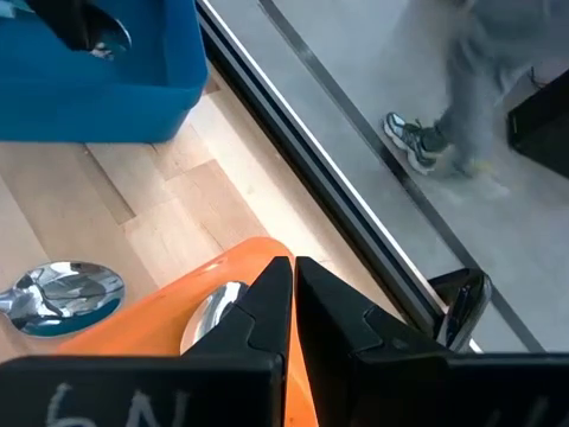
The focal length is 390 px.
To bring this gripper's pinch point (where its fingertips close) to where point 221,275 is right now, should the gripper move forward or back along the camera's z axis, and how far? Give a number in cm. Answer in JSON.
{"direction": "forward", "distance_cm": 11.4}

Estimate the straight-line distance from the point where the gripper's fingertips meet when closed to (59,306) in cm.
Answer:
15.0

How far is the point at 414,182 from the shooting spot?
64.17 inches

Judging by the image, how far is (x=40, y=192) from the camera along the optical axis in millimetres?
231

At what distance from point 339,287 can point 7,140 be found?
0.25 m

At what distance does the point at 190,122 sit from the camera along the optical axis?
296 millimetres

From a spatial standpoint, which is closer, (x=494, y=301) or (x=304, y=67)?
(x=494, y=301)

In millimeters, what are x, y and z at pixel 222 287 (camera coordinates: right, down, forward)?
(-36, 43, 223)

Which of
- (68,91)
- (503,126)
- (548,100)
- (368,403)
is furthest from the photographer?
(503,126)

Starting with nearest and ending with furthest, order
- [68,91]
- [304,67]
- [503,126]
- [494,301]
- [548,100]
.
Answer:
[68,91]
[494,301]
[304,67]
[548,100]
[503,126]

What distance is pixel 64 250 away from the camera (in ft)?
0.73

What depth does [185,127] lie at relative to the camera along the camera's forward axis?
0.29 metres

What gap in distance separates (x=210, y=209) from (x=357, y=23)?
199.4 centimetres

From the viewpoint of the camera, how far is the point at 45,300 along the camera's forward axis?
0.19 meters

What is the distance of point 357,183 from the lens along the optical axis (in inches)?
59.17

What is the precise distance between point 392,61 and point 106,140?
1.94 m

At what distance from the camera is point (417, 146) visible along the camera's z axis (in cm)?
169.8

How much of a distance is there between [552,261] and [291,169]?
74.07 inches

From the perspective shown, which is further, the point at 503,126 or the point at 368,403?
the point at 503,126

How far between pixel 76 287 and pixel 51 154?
100 mm

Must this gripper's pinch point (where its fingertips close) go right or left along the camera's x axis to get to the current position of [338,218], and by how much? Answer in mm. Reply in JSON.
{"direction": "right", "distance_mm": 37}

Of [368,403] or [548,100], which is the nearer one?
[368,403]

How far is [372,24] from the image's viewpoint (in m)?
2.02

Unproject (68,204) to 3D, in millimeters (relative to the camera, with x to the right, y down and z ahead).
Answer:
(-136, -6, 235)

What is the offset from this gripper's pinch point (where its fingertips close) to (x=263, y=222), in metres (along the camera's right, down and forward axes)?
(-0.020, -0.011, 0.175)

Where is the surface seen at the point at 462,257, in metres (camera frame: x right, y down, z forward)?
(0.700, 0.174, 1.555)

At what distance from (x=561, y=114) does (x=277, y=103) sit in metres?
1.94
